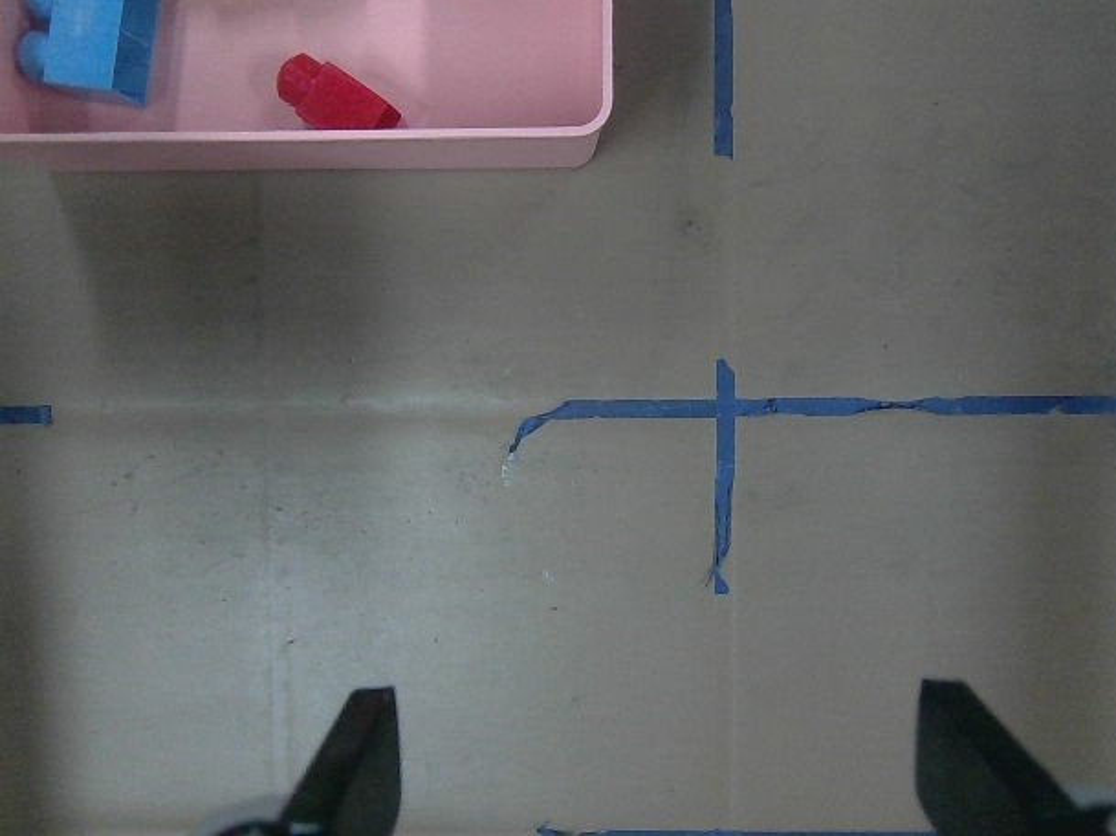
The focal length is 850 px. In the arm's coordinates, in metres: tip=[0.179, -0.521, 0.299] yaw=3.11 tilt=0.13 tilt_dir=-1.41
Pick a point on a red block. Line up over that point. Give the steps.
Red block: pixel (332, 101)
Going straight down, the gripper lands at: (629, 513)
Error right in the picture: about -0.146 m
Error up in the picture: about 0.215 m
Picture right, in the arm's axes = (cos(yaw), sin(yaw)) = (cos(3.11), sin(3.11)) = (-1.000, 0.032)
Picture up, in the arm's axes = (-sin(yaw), cos(yaw)) = (-0.032, -1.000)
Move = error right * picture right + error up * picture up = -0.146 * (-1.000, 0.032) + 0.215 * (-0.032, -1.000) = (0.139, -0.220) m
Target = tip + move = (0.179, -0.521) + (0.139, -0.220) = (0.318, -0.741) m
Distance to move = sqrt(0.139^2 + (-0.220)^2) = 0.260 m
Already lined up (within 0.02 m)? 0.260 >= 0.02, so no
